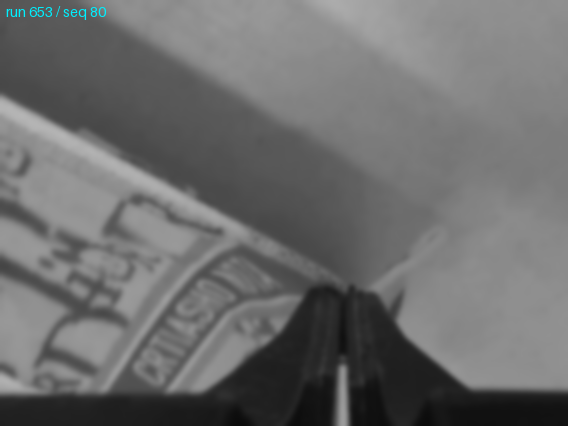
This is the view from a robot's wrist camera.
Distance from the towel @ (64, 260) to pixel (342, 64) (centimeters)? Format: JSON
{"value_cm": 15.4}
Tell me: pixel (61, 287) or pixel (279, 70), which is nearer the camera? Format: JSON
{"value": "pixel (279, 70)"}
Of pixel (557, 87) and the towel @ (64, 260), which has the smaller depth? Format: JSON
{"value": "pixel (557, 87)"}
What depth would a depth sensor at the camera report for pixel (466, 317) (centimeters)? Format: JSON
{"value_cm": 25.3}
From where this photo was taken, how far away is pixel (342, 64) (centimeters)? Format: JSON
{"value_cm": 20.7}
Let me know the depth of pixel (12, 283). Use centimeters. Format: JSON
{"value_cm": 27.6}
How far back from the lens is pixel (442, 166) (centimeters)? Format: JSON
{"value_cm": 22.0}
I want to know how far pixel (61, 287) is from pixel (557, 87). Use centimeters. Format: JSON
{"value_cm": 23.2}
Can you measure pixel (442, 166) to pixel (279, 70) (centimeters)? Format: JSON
{"value_cm": 7.4}
